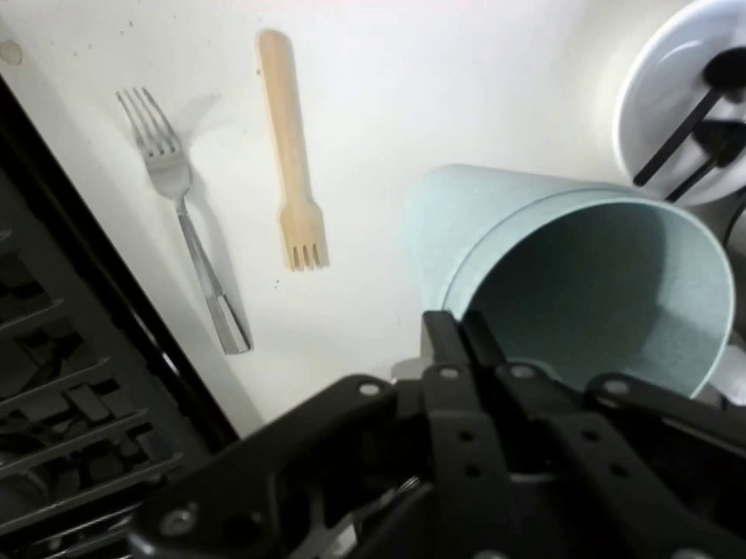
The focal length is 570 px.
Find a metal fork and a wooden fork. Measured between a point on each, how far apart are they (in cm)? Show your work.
Metal fork: pixel (158, 142), depth ≈ 35.5 cm
Wooden fork: pixel (301, 218), depth ≈ 39.4 cm
Difference across the image ≈ 9.5 cm
Depth difference = 39.4 − 35.5 = 3.9 cm
Straight-line distance = √(difference across the image² + depth difference²) = √(9.5² + 3.9²) = 10.3 cm
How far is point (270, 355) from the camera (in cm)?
44.7
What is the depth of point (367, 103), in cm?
36.2
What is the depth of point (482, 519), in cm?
7.5
